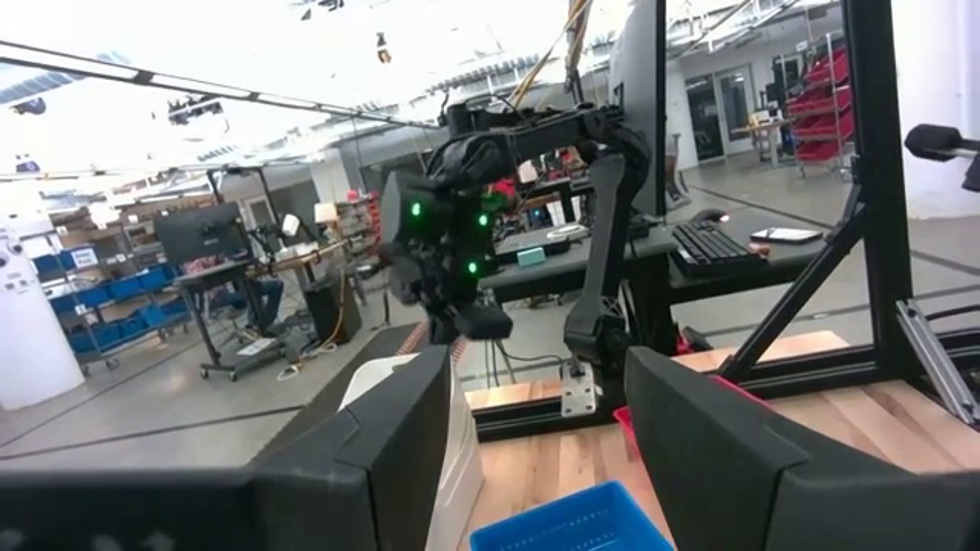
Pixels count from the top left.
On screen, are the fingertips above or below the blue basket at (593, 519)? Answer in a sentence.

In the frame, the fingertips are above the blue basket at (593, 519).

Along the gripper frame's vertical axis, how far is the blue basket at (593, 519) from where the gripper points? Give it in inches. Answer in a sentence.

Move 12.6 inches down.

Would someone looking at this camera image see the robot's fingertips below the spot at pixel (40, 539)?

No.

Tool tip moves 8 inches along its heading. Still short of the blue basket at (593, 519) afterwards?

yes

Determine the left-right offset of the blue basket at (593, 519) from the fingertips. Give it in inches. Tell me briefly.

Probably 3.3 inches right.

